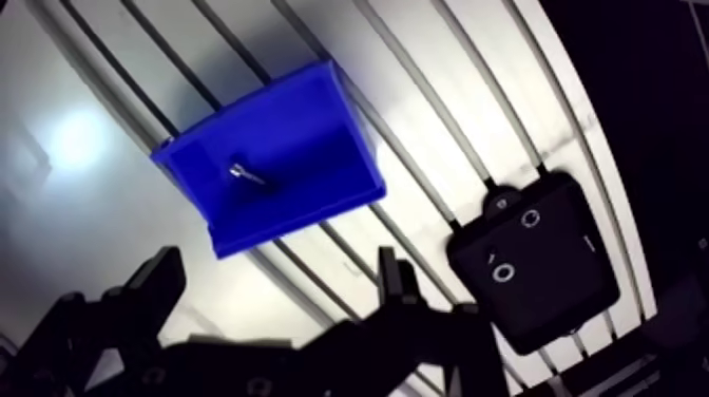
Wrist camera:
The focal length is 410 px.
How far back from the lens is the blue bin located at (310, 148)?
about 34.5 cm
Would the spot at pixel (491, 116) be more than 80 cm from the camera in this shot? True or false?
false
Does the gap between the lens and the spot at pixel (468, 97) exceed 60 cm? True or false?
false
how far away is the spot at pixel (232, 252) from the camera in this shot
about 31.6 cm
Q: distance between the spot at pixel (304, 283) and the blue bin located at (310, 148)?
about 15.3 cm
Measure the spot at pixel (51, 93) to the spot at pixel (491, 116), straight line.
about 42.3 cm
